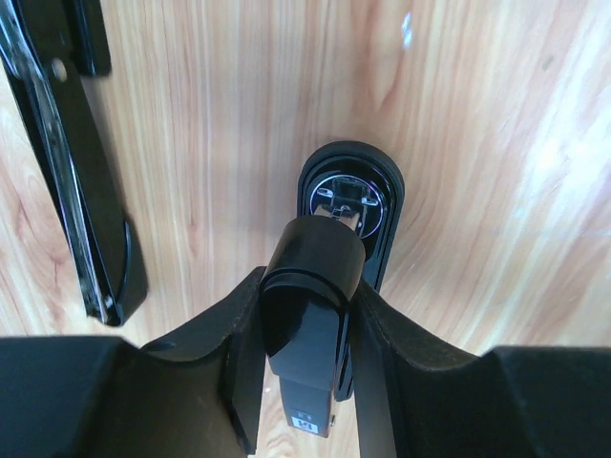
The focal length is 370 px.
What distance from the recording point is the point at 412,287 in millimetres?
179

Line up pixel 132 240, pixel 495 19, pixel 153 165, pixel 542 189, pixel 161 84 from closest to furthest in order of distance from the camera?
pixel 495 19 < pixel 542 189 < pixel 161 84 < pixel 153 165 < pixel 132 240

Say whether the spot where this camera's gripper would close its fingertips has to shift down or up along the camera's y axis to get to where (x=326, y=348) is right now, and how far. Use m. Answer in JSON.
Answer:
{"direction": "down", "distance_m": 0.019}

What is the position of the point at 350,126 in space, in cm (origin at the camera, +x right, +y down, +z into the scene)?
(1.6, -4.2, 14.9)

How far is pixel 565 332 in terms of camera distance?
0.167 m

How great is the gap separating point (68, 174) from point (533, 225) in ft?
0.664

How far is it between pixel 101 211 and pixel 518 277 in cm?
20.0

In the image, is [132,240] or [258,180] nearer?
[258,180]

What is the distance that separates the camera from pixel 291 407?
16.2 centimetres

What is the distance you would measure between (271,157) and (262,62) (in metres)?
0.039

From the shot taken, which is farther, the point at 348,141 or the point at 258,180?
the point at 258,180

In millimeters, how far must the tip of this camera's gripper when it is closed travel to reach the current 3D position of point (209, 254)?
79

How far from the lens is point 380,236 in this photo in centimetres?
14.9

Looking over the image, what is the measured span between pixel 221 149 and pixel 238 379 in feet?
0.382

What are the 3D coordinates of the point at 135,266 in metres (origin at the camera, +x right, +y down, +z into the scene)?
(-0.103, 0.020, 0.217)

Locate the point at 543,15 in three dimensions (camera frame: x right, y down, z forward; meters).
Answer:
(0.072, -0.068, 0.115)

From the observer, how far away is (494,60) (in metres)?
0.124

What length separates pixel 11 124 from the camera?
200 millimetres

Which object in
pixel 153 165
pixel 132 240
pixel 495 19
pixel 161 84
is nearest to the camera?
pixel 495 19

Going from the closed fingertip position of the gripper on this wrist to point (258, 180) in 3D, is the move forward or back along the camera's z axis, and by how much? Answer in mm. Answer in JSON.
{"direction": "forward", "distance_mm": 25}

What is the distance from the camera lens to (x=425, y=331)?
88 millimetres

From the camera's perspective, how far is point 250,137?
164mm

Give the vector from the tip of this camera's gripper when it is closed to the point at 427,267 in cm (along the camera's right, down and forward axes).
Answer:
(5.4, -0.2, 2.2)

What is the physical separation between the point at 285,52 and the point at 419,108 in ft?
0.181

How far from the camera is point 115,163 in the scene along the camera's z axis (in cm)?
19.3

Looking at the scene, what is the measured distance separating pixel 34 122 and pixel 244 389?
151 mm

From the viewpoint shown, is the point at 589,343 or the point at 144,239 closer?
the point at 589,343
